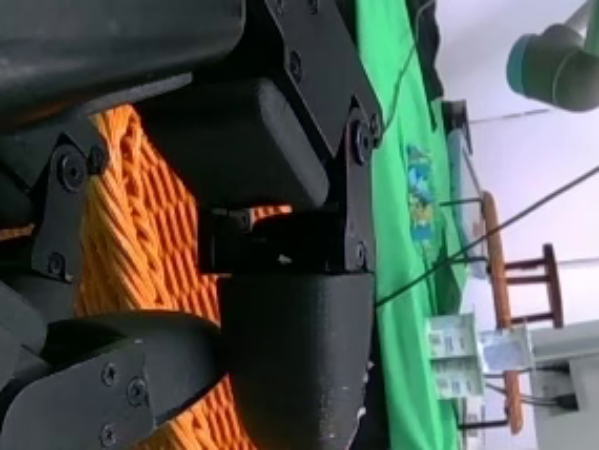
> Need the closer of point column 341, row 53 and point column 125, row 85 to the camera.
point column 125, row 85
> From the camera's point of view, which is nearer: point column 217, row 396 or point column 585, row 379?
point column 217, row 396
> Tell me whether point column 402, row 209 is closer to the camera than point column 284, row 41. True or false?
false
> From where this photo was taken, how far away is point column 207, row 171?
12.7 centimeters
